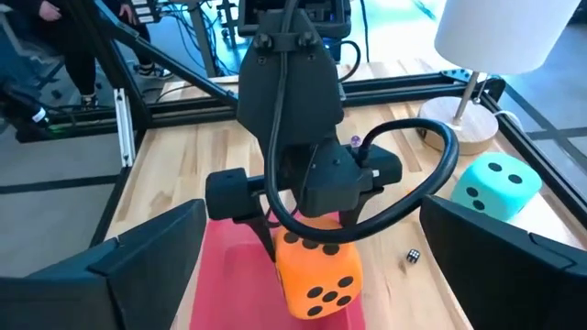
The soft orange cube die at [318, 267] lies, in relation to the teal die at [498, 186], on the left side of it in the image.
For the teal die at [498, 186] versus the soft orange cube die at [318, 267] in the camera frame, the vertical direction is up.
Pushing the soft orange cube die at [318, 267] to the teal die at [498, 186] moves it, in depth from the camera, farther
